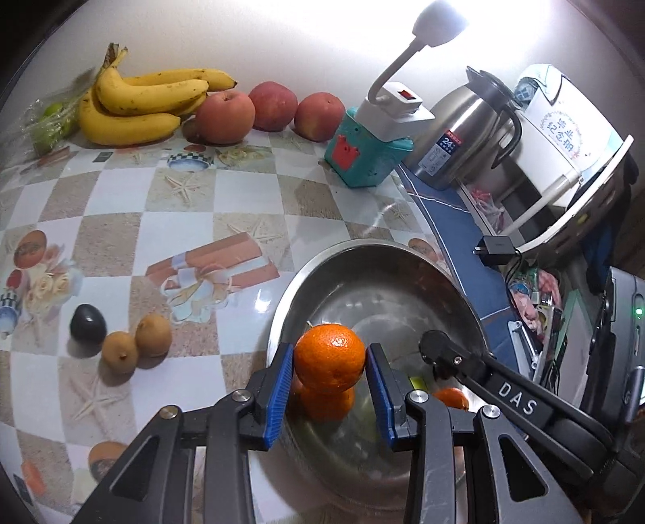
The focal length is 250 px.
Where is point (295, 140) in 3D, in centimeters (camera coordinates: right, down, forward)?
(-4.4, -20.3, 30.8)

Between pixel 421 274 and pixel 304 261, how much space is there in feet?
0.395

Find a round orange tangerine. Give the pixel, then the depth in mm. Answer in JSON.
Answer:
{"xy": [330, 358], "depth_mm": 108}

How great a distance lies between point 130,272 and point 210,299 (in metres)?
0.069

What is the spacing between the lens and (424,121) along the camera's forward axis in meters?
0.239

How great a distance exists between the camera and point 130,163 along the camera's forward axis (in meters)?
0.175

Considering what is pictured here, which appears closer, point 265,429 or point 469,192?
point 265,429

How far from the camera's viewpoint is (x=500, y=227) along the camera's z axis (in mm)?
534

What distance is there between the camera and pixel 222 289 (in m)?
0.171

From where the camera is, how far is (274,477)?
4.86 inches

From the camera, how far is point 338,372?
108mm

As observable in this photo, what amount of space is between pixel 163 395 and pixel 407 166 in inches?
19.74

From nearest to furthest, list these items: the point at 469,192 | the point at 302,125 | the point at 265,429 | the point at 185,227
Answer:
1. the point at 265,429
2. the point at 185,227
3. the point at 302,125
4. the point at 469,192

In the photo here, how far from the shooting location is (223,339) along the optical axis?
0.510 ft

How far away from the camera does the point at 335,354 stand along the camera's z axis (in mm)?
109

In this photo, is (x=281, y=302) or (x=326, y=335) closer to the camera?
(x=326, y=335)

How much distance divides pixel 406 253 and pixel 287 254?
0.112m

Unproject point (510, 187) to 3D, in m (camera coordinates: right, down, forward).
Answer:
(0.651, -0.340, 0.645)
